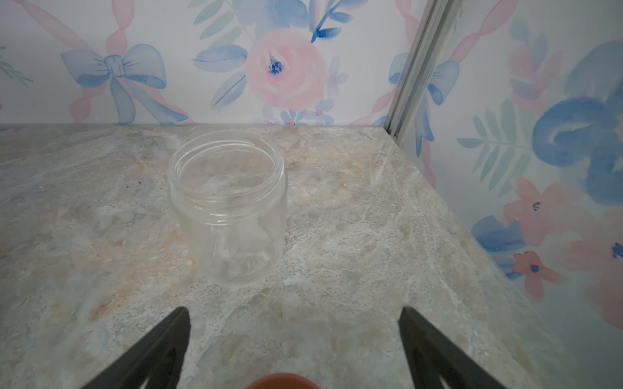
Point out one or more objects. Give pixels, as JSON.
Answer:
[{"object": "reddish-brown round lid", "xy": [282, 382]}]

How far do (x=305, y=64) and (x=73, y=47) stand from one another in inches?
13.89

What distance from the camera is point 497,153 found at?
27.4 centimetres

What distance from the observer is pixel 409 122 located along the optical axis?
1.423 ft

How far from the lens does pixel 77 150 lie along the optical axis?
0.32 metres

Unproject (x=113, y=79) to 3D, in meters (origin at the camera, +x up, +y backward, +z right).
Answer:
(0.177, -0.357, -0.302)

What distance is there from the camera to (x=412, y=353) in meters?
0.09

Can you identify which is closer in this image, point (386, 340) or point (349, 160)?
point (386, 340)

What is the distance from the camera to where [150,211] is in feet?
0.81

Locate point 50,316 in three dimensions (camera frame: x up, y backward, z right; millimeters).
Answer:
(-88, -169, -192)

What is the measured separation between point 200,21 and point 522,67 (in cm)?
42.2

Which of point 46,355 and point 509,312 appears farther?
point 509,312

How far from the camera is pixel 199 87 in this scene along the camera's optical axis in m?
0.38

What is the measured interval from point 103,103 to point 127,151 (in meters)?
0.13

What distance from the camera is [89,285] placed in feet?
0.61

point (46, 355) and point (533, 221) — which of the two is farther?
point (533, 221)

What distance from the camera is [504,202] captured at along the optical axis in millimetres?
273

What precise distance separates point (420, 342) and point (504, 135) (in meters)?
0.30
